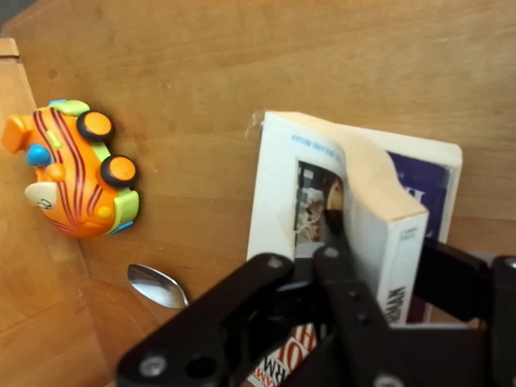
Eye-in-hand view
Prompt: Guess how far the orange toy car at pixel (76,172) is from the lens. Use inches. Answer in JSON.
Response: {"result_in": 12.4}

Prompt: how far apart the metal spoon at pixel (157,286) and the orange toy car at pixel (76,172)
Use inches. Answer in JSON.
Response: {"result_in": 4.7}

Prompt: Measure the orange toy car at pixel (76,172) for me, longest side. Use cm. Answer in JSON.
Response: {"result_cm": 11.6}

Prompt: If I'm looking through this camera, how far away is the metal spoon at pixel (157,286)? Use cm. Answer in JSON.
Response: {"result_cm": 35.6}

